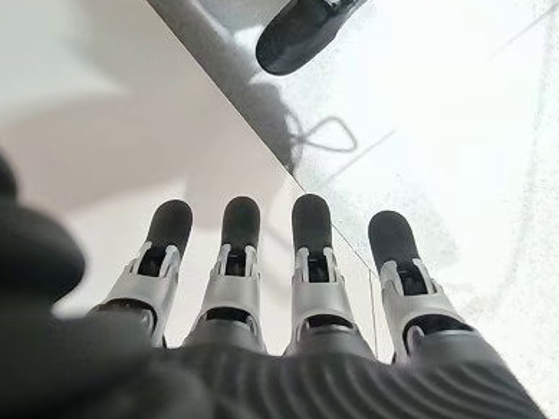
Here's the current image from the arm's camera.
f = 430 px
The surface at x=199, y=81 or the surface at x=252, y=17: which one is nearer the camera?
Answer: The surface at x=199, y=81.
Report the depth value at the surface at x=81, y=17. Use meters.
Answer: 0.293 meters.
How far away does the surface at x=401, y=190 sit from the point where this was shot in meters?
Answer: 0.560 meters.
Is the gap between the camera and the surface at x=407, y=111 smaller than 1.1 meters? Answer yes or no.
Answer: Yes.
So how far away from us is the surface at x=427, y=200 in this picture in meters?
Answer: 0.558 meters.
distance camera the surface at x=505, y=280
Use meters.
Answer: 0.561 meters.
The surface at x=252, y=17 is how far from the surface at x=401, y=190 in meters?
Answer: 0.289 meters.
